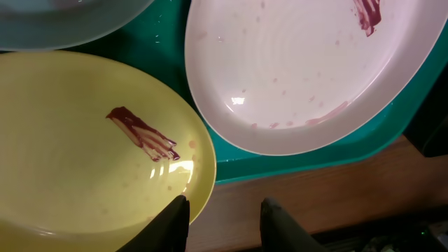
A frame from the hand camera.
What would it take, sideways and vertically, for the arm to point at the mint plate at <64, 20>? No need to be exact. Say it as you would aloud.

eighty-four millimetres to the left / seventy millimetres up

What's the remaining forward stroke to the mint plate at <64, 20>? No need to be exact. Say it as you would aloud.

sixty millimetres

